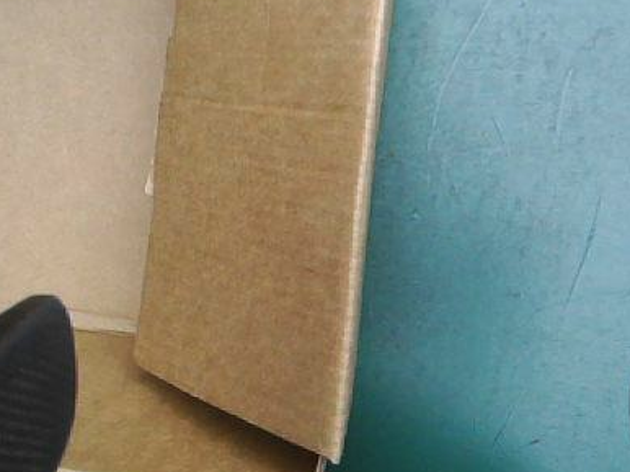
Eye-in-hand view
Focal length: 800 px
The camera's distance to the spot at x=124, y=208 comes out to 0.33 m.
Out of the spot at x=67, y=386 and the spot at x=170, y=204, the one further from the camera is the spot at x=170, y=204.
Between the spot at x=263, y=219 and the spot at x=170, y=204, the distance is 0.05 m.
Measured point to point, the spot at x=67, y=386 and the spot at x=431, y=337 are 0.22 m apart.
